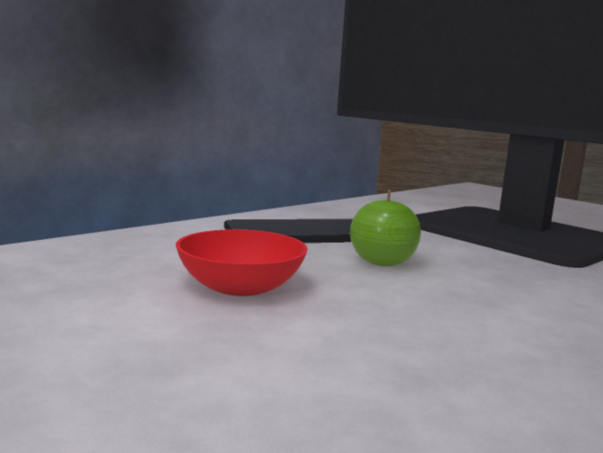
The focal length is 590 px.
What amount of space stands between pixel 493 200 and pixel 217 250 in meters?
0.583

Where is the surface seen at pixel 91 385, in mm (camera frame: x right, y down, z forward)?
(-107, 81, 301)

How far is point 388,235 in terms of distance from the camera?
1.667 feet

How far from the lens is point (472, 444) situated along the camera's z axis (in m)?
0.269

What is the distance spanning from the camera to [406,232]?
51.2 cm

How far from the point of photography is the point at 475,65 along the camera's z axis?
70.6 centimetres

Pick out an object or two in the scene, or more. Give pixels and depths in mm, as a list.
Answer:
- monitor (534, 95): 657 mm
- bowl (240, 253): 496 mm

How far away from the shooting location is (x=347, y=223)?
2.193 feet

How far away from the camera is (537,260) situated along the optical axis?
0.593 meters

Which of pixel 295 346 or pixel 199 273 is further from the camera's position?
pixel 199 273

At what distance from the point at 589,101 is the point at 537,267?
7.56 inches

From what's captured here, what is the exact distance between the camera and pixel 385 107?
812 millimetres

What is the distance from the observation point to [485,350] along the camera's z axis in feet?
1.215

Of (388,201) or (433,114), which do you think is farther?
(433,114)

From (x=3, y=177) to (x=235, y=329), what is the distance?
19.66 inches

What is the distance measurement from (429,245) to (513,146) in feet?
0.578

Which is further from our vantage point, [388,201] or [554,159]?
[554,159]

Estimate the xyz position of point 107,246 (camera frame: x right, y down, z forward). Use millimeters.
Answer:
(-179, 19, 546)
